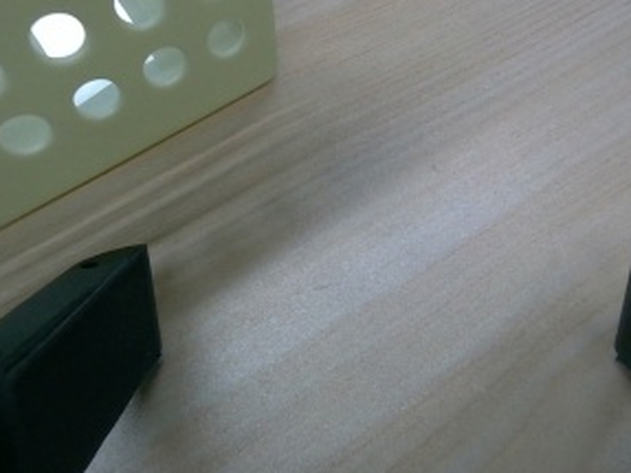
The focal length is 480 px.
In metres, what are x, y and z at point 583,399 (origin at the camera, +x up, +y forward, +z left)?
(-0.032, 0.090, -0.052)

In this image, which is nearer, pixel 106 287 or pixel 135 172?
pixel 106 287

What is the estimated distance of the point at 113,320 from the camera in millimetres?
74

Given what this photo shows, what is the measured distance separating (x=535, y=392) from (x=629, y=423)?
0.018 m

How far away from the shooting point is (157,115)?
112mm

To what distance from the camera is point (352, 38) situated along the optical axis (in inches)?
5.31

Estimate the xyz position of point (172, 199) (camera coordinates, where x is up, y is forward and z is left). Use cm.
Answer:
(0.9, 11.4, 3.3)

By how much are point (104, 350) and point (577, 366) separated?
0.086 m

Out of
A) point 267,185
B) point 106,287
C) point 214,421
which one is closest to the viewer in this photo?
point 106,287

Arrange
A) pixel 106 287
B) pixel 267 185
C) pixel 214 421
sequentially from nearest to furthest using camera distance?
pixel 106 287, pixel 214 421, pixel 267 185

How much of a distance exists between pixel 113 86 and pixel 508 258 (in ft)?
0.301

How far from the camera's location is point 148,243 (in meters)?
0.110

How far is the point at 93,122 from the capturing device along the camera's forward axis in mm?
103

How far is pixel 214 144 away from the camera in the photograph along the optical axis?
4.76 inches

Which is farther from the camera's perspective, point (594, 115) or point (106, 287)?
point (594, 115)

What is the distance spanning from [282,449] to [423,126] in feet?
0.268

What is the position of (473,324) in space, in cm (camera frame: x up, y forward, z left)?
(-1.8, 9.7, -3.3)

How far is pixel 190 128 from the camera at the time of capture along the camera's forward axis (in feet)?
0.404

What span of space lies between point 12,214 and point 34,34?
4.2cm

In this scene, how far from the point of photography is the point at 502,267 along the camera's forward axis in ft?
0.336

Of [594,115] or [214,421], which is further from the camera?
[594,115]

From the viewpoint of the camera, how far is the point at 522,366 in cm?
9.3
